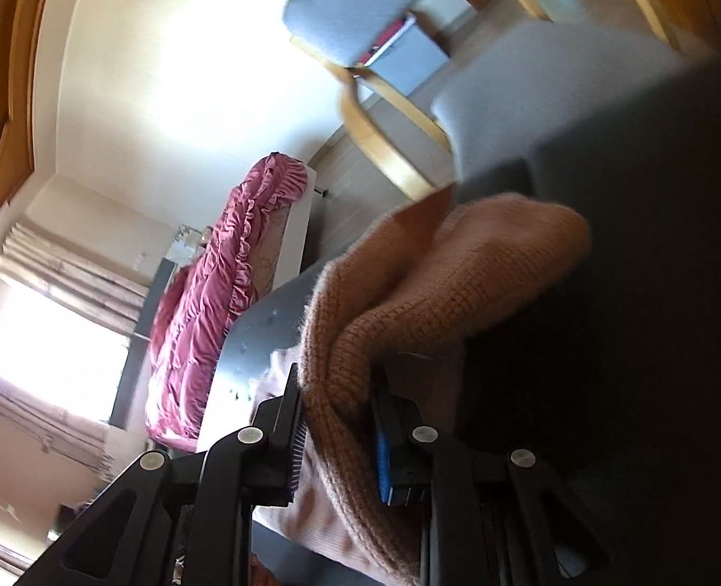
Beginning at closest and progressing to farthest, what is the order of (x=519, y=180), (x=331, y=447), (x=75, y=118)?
(x=331, y=447) < (x=519, y=180) < (x=75, y=118)

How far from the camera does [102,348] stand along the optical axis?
2.363 metres

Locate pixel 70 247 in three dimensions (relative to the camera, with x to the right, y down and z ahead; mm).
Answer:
(-2972, -479, 2397)

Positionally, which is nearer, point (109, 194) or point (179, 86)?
point (179, 86)

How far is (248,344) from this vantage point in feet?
2.300

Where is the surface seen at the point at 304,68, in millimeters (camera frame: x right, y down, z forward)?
(-362, -1599, 1929)

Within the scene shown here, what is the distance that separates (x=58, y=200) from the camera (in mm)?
2390

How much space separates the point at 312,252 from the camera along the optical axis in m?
1.938

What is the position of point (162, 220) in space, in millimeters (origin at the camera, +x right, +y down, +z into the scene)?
(-2229, -836, 3186)

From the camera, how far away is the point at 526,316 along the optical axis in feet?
0.719

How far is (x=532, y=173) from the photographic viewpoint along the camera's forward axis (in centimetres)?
27.0

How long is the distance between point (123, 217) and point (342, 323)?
12.948ft

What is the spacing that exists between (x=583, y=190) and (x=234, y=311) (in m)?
1.316

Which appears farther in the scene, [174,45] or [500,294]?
[174,45]

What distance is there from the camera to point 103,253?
104.27 inches

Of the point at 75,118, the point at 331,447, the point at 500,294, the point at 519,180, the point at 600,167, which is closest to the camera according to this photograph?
the point at 331,447

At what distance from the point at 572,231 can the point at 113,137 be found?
3.519 meters

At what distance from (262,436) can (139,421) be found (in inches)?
122.18

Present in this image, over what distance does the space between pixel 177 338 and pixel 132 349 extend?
1.549 meters

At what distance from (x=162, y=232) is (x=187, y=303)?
6.757 ft

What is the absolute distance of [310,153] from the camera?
8.506 ft

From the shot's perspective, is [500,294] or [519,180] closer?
[500,294]

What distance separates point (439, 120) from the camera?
0.615m
